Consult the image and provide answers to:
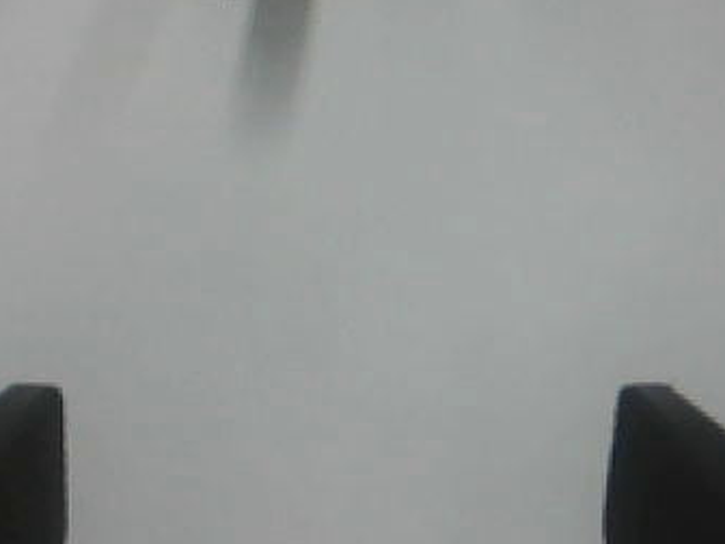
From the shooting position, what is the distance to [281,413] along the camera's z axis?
403 millimetres

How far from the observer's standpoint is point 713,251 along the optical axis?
0.460 m

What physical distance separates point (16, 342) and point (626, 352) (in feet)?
0.772

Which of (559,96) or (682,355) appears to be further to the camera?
(559,96)

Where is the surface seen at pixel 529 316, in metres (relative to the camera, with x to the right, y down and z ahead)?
(0.067, 0.017, 0.435)

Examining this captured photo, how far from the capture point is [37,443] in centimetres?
10.6

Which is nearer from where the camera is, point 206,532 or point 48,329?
point 206,532

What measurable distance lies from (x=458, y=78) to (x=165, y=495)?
0.248 meters

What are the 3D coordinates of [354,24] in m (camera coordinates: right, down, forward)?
(-0.004, -0.126, 0.541)

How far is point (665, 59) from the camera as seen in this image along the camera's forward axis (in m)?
0.533

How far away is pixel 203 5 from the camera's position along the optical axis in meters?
0.544

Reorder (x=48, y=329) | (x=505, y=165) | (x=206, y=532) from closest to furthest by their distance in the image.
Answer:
(x=206, y=532), (x=48, y=329), (x=505, y=165)

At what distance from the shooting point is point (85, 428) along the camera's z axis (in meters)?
0.395

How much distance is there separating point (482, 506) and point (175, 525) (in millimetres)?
105

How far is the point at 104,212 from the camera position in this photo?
0.458m

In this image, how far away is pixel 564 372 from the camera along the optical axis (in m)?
0.419

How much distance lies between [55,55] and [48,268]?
0.431ft

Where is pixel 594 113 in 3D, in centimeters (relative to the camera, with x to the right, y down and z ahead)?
(10.9, -7.5, 50.8)

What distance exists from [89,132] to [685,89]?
28.3 centimetres

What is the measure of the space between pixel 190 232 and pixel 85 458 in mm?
109

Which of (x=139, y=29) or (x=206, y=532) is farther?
(x=139, y=29)

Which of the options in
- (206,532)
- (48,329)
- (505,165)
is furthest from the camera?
(505,165)

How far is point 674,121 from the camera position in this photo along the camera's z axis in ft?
1.663
